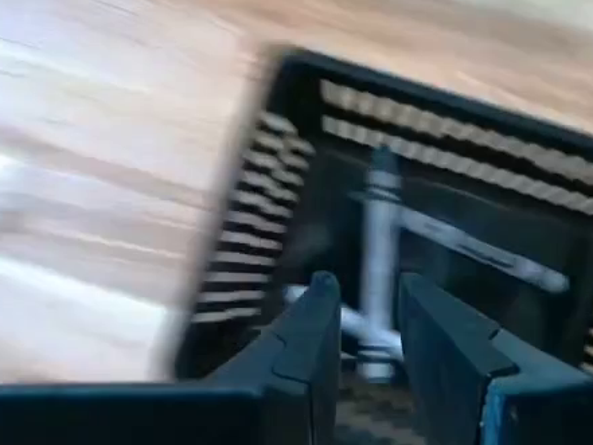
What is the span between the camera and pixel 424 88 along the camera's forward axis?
133 mm

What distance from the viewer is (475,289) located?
173 mm

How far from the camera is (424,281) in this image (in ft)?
0.321

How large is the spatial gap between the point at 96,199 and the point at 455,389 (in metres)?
0.180

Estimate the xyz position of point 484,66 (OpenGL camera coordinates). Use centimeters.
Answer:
(8.2, 6.8, -18.2)

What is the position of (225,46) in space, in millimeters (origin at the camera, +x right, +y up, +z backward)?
(-32, 80, -199)

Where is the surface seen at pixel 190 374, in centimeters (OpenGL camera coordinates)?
(-3.4, -4.9, -14.3)

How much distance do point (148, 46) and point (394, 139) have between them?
0.123m

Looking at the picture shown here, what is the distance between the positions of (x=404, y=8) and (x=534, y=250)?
11.9 cm

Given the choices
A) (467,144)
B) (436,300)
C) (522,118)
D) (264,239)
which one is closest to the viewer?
(436,300)

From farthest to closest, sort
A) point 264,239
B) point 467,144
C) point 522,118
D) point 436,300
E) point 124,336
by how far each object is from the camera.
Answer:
point 124,336 → point 264,239 → point 467,144 → point 522,118 → point 436,300

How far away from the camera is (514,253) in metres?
0.169

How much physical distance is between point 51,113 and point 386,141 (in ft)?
0.504

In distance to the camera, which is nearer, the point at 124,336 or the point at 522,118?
the point at 522,118

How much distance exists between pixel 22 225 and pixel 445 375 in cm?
20.1

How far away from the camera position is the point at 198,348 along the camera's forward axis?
14.6 cm

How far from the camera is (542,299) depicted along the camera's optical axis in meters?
0.168

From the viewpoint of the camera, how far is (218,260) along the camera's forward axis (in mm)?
144

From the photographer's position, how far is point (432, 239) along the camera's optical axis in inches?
6.82

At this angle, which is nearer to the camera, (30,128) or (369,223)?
(369,223)

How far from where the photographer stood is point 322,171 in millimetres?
186

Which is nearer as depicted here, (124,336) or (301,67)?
(301,67)
